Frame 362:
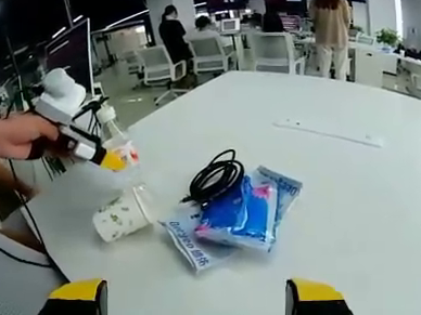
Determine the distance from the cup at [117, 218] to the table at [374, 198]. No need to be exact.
Somewhere around 43 cm.

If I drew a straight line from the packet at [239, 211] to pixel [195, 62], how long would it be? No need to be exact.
Looks like 308 cm.

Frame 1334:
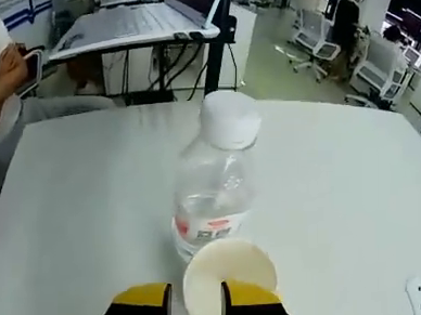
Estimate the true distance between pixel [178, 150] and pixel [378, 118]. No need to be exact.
About 63 cm.

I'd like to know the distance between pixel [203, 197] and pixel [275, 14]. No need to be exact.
Around 567 cm.

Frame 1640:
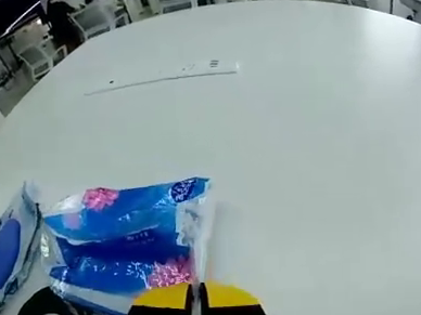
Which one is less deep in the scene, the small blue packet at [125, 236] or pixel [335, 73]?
That would be the small blue packet at [125, 236].

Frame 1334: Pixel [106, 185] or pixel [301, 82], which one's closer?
Should be pixel [106, 185].

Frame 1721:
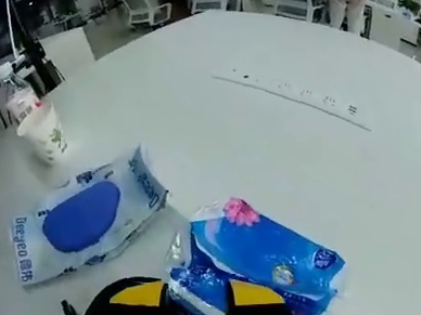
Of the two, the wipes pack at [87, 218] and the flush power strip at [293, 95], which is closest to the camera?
The wipes pack.

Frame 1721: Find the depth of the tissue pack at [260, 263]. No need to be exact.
I'd estimate 16 cm.

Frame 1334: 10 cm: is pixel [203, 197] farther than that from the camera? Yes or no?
yes

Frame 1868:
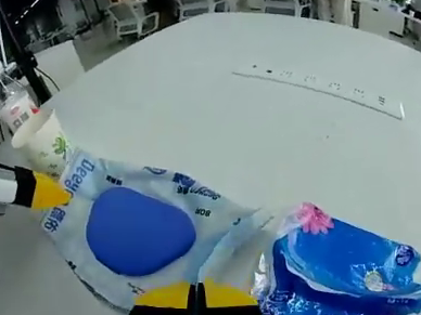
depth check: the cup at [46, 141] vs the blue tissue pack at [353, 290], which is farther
The cup is more distant.

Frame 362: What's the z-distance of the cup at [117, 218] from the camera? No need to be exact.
Maybe 31 cm.

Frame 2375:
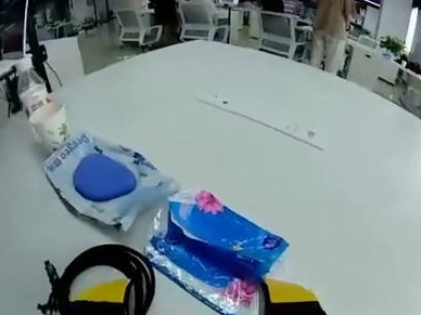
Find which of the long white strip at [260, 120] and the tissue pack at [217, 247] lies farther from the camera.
My answer is the long white strip.

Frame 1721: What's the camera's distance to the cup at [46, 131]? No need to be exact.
About 26 cm from the camera.

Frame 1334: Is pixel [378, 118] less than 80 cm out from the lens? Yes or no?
yes

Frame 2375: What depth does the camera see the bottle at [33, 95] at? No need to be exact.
30 cm or so.

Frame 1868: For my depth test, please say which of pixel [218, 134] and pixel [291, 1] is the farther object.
My answer is pixel [291, 1].

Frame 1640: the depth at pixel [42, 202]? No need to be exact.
24 cm or so.

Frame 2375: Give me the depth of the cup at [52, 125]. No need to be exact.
Around 30 cm.

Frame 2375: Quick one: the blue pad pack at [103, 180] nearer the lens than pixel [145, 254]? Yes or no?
no

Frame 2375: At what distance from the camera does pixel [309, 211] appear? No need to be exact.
Depth: 28 cm.

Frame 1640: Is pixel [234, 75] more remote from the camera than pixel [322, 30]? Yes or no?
no

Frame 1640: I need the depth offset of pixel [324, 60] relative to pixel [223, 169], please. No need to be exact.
Pixel [324, 60] is farther by 11 cm.

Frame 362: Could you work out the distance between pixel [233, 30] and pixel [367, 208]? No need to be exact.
Looks like 367 cm.

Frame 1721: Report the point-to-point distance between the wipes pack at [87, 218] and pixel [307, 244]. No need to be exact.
Just about 22 cm.

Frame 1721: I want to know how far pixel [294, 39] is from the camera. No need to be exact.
I'd say 55 cm.

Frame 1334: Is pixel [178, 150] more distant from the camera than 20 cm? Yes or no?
yes

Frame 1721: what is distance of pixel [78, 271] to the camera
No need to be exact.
It's roughly 18 cm from the lens.

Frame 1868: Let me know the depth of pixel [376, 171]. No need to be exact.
I'd estimate 19 cm.

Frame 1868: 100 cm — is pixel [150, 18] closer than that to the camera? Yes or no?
no

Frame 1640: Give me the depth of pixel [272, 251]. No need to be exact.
Close to 16 cm.

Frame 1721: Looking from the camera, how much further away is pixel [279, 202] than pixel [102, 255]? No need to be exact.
That's about 3 cm.

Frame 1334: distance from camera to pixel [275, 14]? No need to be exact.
Estimated at 443 cm.

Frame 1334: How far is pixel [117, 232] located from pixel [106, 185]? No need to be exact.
It's about 7 cm.

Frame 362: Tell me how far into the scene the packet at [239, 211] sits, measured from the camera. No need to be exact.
30 cm from the camera.

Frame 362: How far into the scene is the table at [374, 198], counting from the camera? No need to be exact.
It's 32 cm away.

